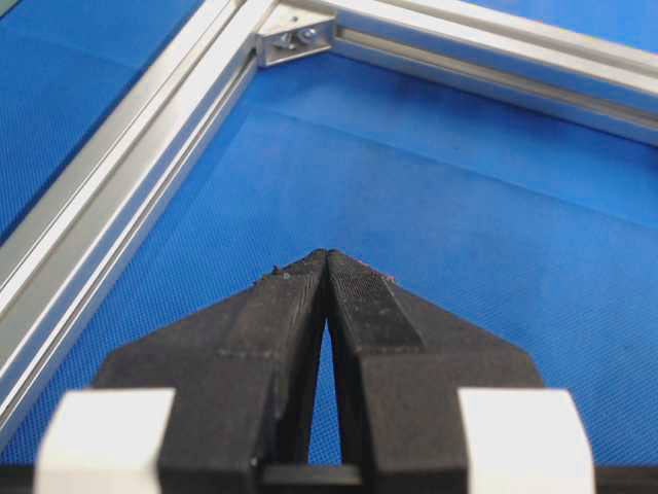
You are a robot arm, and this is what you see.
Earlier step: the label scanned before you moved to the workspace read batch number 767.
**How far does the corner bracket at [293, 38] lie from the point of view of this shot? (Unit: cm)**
31.3 cm

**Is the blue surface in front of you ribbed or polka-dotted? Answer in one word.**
Ribbed

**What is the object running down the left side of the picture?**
It is a silver metal rail with grooves along its length.

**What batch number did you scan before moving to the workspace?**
Batch number 767

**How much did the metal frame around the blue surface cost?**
I can't tell what the frame cost from this photo.

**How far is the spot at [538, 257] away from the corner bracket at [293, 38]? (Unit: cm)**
15.3 cm

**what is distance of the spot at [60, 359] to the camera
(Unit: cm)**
22.4 cm

